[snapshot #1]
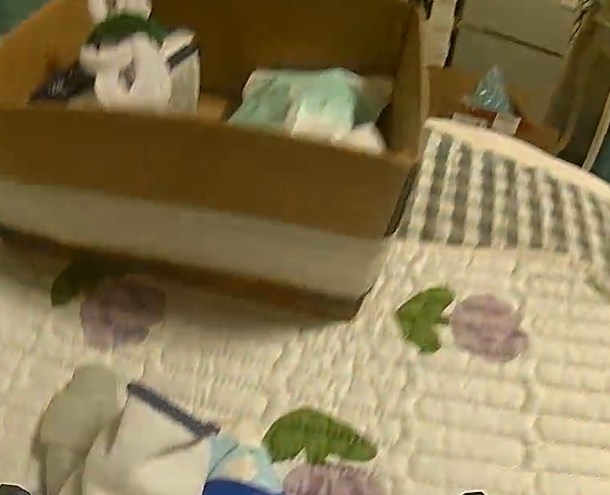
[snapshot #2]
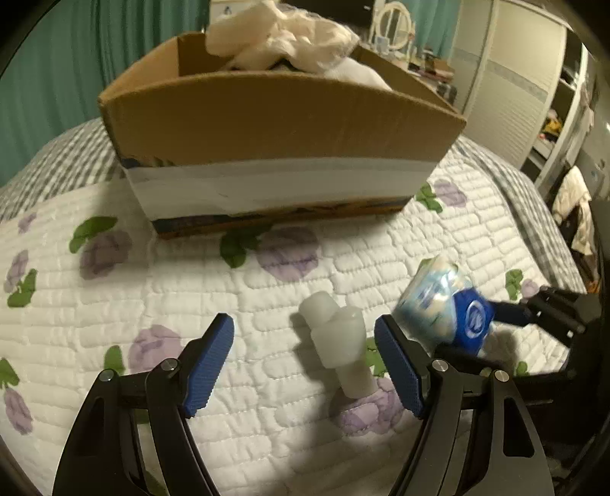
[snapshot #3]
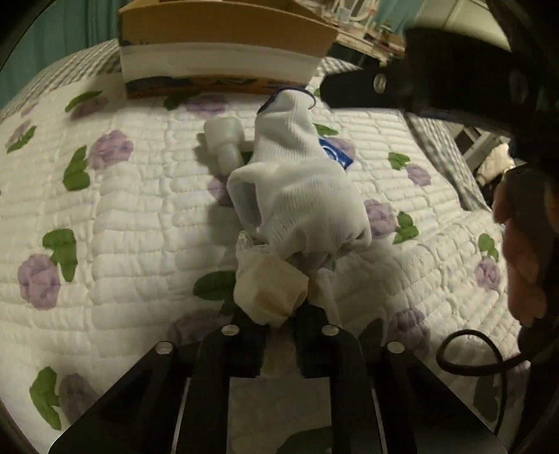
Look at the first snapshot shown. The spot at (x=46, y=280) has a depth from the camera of 249 millimetres.
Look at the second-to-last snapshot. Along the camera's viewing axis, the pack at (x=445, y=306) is 134 millimetres out.
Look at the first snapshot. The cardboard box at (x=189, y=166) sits 186 millimetres from the camera.
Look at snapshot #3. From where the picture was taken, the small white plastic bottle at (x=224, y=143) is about 150 millimetres away.
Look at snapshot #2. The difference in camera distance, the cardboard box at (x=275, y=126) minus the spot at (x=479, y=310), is -37 millimetres.
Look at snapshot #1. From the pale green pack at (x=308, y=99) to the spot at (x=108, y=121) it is 114 millimetres.
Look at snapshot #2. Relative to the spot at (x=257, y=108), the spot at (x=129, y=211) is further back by 63 millimetres.
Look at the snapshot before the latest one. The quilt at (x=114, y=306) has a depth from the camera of 111 millimetres.
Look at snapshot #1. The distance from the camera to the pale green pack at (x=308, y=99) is 254 millimetres.
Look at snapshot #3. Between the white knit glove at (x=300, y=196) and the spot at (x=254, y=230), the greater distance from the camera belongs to the spot at (x=254, y=230).
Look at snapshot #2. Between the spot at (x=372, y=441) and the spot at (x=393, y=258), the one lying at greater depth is the spot at (x=393, y=258).
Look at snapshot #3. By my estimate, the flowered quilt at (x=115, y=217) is 115 millimetres from the camera.
